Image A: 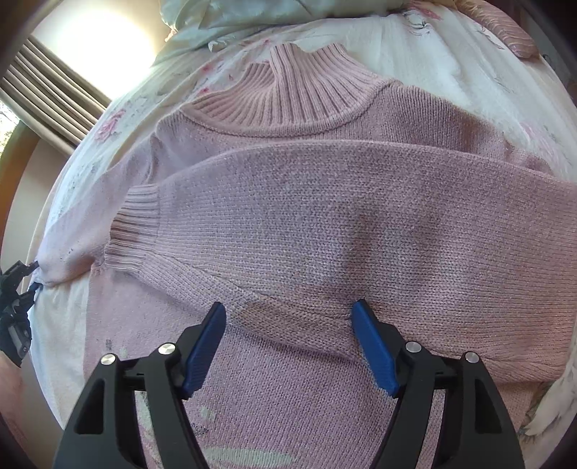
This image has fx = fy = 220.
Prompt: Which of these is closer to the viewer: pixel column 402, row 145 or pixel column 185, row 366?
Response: pixel column 185, row 366

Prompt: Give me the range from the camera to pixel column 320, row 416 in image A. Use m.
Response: 0.097 m

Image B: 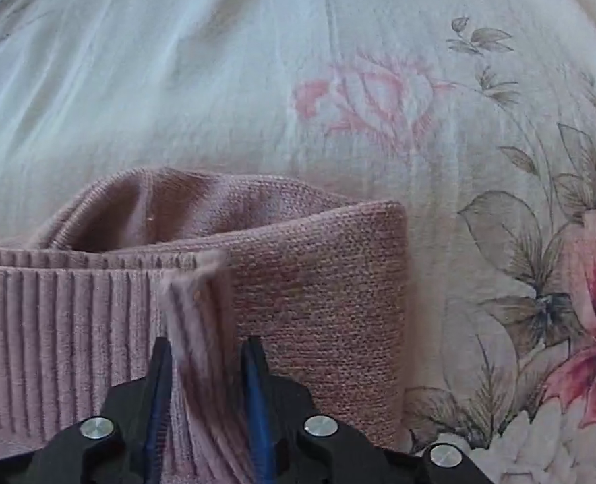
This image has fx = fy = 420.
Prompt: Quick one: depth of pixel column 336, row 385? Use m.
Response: 0.132 m

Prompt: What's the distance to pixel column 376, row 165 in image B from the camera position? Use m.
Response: 0.172 m

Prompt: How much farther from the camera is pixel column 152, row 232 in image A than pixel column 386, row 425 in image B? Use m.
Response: 0.035 m

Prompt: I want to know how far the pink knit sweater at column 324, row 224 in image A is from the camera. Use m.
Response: 0.117 m

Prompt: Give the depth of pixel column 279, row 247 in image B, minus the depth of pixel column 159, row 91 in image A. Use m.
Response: -0.169 m

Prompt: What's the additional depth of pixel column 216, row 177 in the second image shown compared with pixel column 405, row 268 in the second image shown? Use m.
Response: 0.031 m

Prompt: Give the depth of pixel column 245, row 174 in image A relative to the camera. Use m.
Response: 0.130 m

